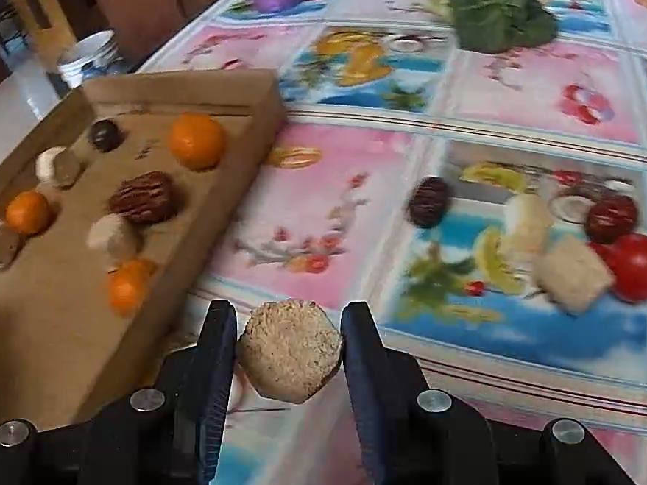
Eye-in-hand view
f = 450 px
(1) Is the red tomato located at (640, 267)'s pixel column index in the image lower than the round tan chunk located at (288, 347)'s? Answer in JSON.
Solution: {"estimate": "no"}
(2) Splitting the photo down the middle, which half would be wrong to throw away if the red tomato located at (640, 267) is needed, left or right? Answer in JSON.
Solution: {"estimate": "right"}
(3) The shallow cardboard tray located at (34, 347) would end up on which side, left or right, if the picture were turned through 180°? Answer in JSON.
Solution: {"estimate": "right"}
